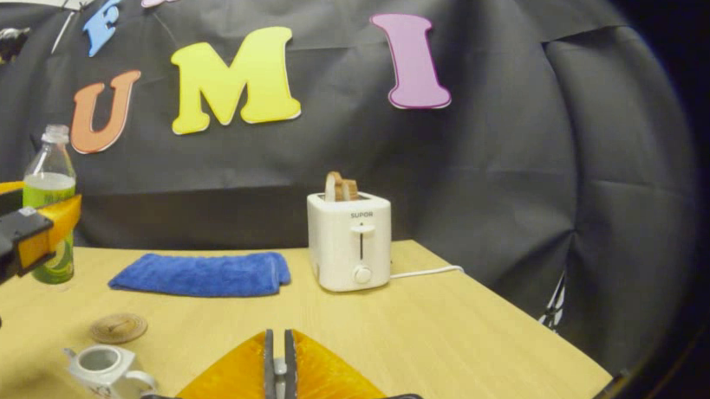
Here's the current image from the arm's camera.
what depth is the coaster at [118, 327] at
About 240 mm
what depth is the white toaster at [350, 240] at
About 418 mm
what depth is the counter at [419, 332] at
About 317 mm
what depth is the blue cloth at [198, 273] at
About 454 mm
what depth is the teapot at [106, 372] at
About 105 mm
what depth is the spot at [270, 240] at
About 645 mm
